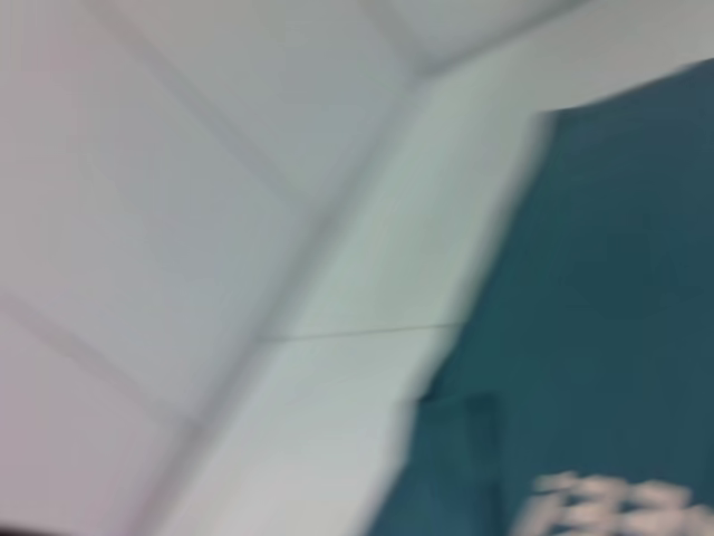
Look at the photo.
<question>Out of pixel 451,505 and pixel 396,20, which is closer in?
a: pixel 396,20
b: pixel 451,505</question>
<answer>b</answer>
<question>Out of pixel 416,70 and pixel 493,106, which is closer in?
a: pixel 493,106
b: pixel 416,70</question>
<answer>a</answer>
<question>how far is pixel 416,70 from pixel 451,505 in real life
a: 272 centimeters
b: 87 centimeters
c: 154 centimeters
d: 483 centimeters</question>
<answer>b</answer>
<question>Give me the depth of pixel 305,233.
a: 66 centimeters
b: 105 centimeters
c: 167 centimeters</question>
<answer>b</answer>
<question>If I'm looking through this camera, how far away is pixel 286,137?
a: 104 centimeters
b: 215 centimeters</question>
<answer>a</answer>
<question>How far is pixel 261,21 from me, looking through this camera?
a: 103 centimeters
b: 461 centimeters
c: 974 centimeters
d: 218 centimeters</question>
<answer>a</answer>
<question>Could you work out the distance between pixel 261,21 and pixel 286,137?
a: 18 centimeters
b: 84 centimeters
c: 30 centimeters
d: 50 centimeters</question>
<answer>a</answer>
